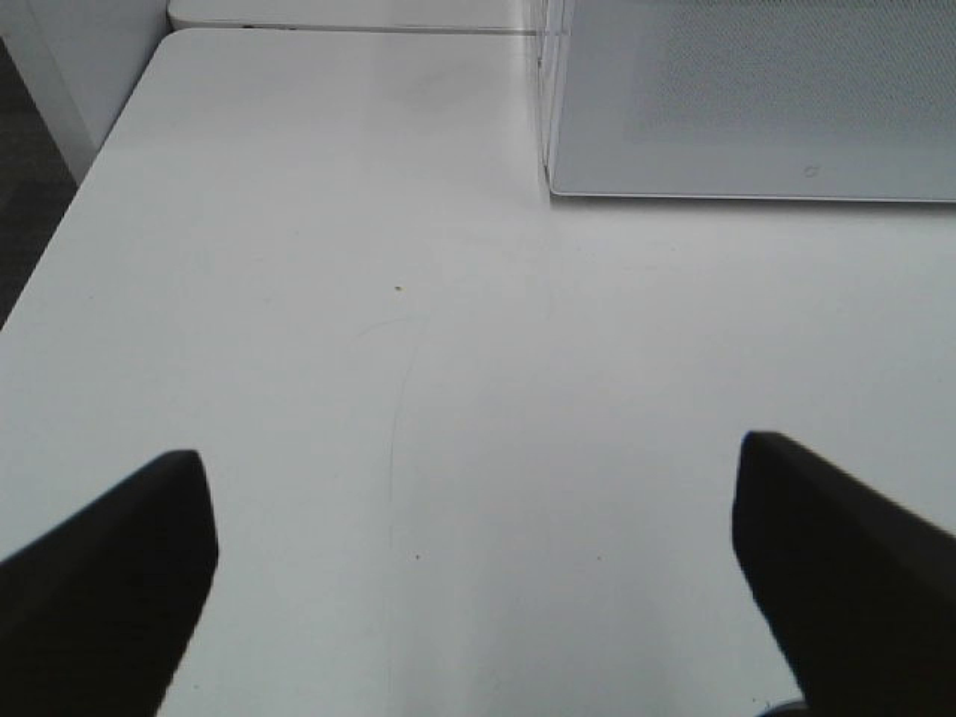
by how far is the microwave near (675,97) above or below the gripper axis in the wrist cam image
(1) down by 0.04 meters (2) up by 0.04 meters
(2)
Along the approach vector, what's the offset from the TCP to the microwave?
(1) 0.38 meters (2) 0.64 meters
(1)
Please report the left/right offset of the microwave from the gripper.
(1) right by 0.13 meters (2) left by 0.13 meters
(1)
